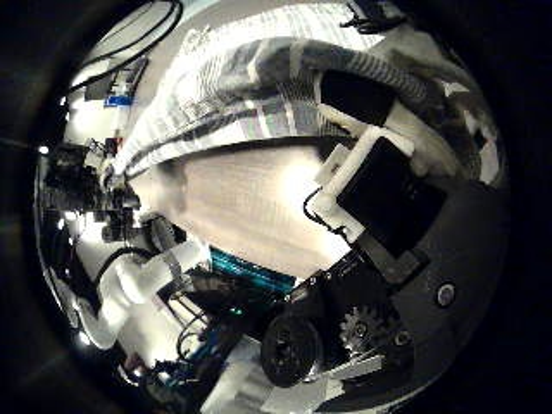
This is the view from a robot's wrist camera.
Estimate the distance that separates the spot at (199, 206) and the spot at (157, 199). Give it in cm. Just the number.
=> 26.2
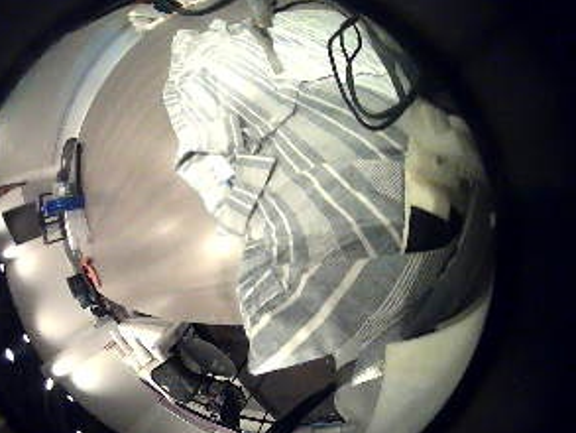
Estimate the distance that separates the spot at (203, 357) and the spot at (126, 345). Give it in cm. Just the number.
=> 230.1
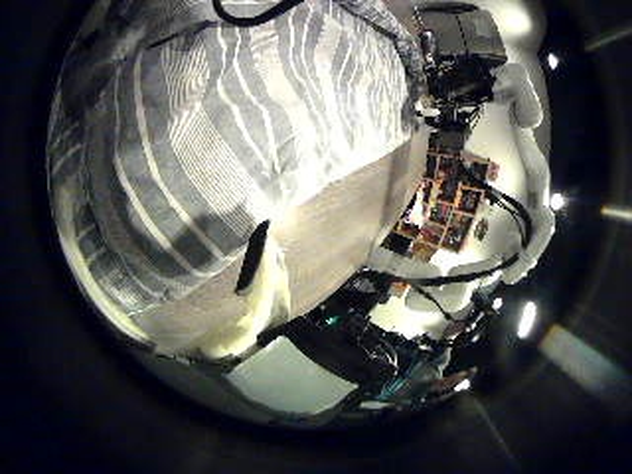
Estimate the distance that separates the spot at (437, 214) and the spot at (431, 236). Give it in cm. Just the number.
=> 49.5
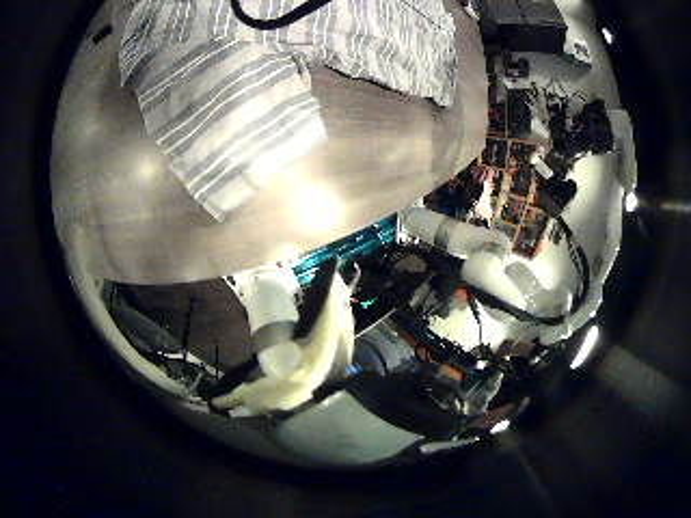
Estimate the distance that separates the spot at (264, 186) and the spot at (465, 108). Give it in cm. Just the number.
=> 60.3
